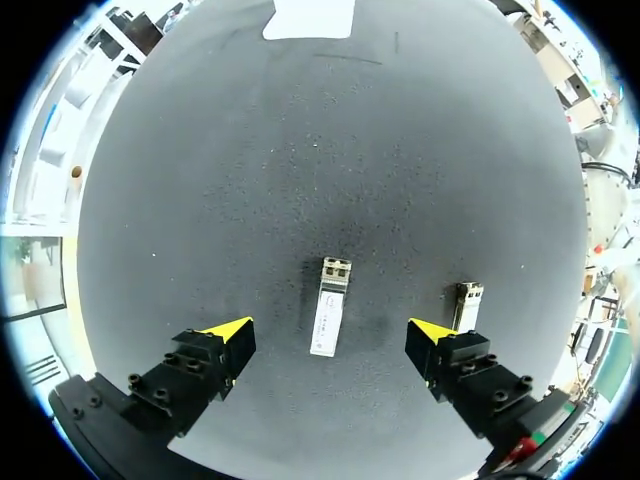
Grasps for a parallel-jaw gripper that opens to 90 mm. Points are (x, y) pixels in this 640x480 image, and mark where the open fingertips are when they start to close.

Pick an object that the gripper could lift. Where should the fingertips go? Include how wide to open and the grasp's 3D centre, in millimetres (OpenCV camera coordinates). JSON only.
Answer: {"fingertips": [[297, 303], [360, 312]], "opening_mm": 36, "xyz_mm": [0, 36, 115]}

